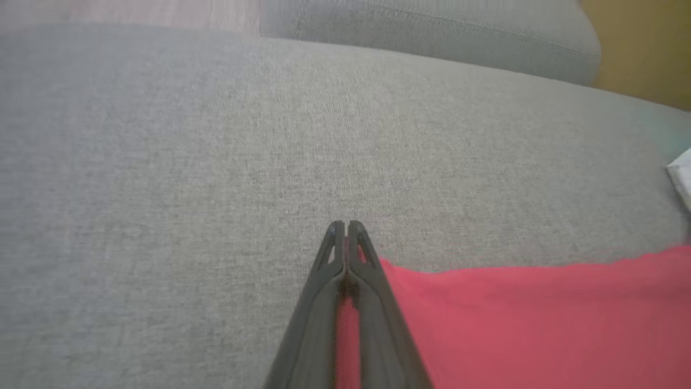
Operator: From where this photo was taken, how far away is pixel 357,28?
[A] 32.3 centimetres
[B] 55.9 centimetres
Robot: A
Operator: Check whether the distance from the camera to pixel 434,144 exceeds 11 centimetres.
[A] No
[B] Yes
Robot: B
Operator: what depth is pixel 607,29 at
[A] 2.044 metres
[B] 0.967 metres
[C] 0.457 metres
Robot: C
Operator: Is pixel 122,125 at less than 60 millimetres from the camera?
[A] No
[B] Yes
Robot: A
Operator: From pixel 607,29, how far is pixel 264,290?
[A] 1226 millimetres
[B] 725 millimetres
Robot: B
